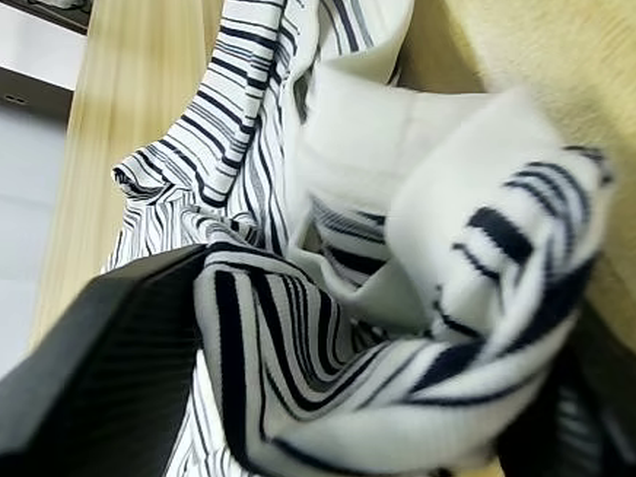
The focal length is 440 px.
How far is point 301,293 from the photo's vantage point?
8.7cm

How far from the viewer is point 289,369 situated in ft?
0.248

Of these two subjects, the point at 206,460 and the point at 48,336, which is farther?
the point at 206,460

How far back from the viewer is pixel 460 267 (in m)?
0.062

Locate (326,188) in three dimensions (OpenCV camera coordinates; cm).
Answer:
(0.2, -1.0, 9.2)

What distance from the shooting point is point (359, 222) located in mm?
91

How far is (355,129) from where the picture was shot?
9.0 cm

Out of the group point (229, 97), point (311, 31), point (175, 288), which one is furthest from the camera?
point (229, 97)

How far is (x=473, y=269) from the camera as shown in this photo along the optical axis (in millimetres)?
60

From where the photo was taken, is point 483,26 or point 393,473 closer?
point 393,473

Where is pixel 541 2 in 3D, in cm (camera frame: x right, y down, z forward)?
(5.0, -5.3, 9.5)

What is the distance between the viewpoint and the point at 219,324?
0.074 meters

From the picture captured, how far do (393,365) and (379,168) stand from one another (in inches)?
1.55

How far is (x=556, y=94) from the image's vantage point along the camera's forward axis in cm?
8.8

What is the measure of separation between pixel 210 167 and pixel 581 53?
0.543ft

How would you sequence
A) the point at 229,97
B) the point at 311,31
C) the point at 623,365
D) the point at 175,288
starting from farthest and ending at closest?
the point at 229,97, the point at 311,31, the point at 175,288, the point at 623,365

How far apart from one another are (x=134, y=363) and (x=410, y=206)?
5.0 centimetres

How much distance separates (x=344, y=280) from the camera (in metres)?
0.094

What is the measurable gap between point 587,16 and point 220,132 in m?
0.157

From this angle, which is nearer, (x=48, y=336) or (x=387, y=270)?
(x=48, y=336)

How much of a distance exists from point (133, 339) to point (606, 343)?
66mm

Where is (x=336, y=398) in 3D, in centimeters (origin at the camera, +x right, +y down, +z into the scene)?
(0.3, 2.5, 6.9)

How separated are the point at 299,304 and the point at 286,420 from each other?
0.076 feet
